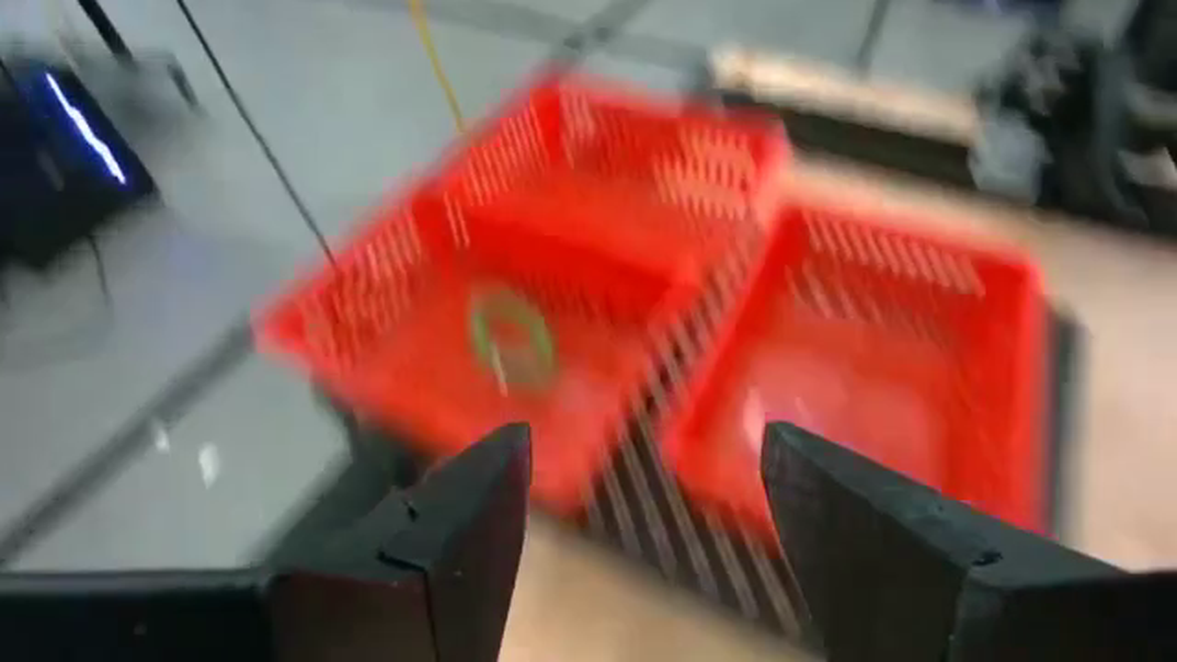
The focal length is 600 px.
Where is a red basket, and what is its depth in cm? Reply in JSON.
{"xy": [879, 341], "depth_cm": 27.9}
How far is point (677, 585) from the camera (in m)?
0.221
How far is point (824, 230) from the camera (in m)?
0.276
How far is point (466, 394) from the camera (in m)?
0.273
